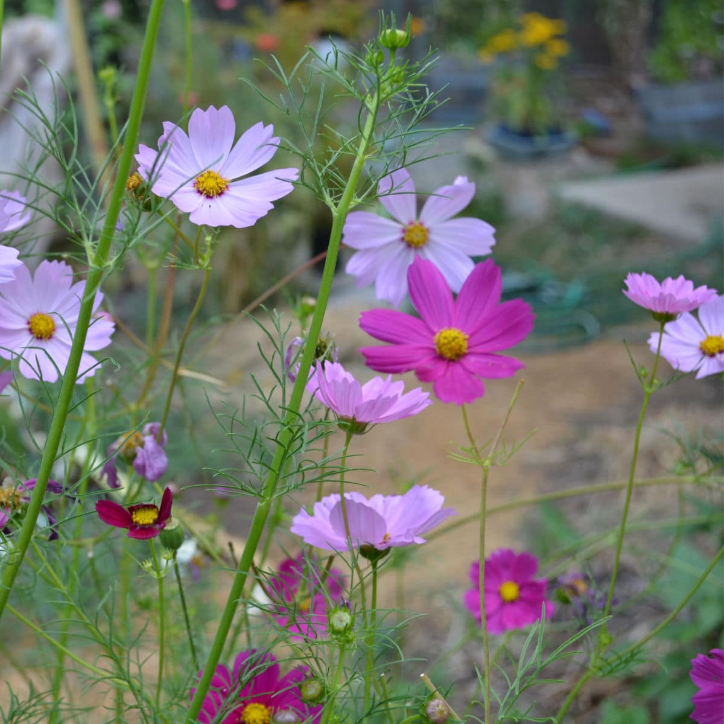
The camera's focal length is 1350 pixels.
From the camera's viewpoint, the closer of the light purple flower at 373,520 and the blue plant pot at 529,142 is the light purple flower.
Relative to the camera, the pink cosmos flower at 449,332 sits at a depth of 59.3 cm.
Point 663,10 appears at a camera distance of 583.8 cm.
